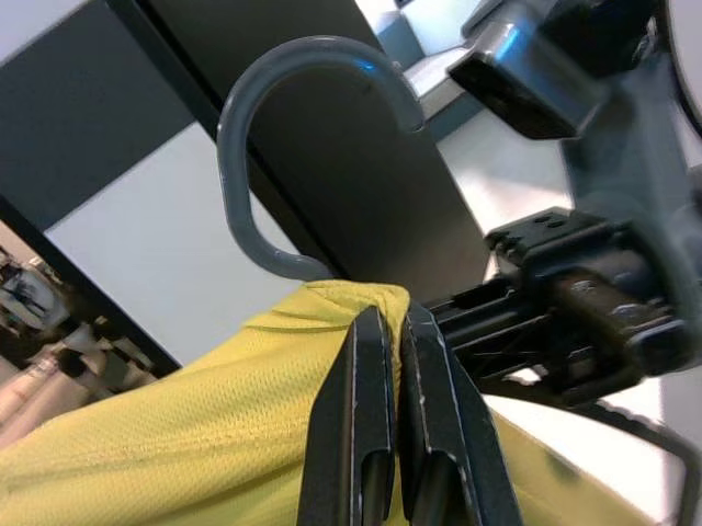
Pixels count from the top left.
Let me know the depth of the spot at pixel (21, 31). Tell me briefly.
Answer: About 72.2 centimetres.
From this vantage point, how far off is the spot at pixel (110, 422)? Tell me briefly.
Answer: Around 11.8 centimetres.
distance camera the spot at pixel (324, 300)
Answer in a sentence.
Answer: That's 11.5 centimetres.
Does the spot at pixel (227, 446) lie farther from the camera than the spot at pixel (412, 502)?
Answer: yes
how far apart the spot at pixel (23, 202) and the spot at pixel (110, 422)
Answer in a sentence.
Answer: My estimate is 87.8 centimetres.
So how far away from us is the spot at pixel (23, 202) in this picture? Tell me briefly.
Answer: Roughly 79.9 centimetres from the viewpoint.
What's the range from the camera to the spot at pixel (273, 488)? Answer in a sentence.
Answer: Its depth is about 10.3 centimetres.
